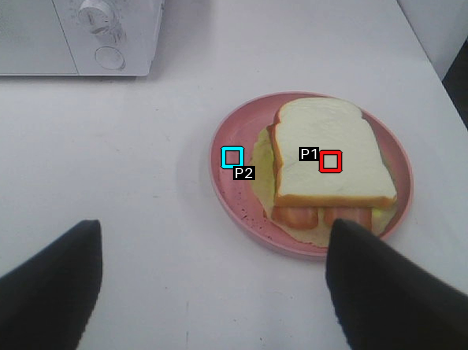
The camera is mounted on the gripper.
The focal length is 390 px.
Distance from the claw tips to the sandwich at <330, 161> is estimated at 285 millimeters.
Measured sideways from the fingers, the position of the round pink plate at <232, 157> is 26 millimeters right.
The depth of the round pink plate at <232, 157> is 446 millimeters.
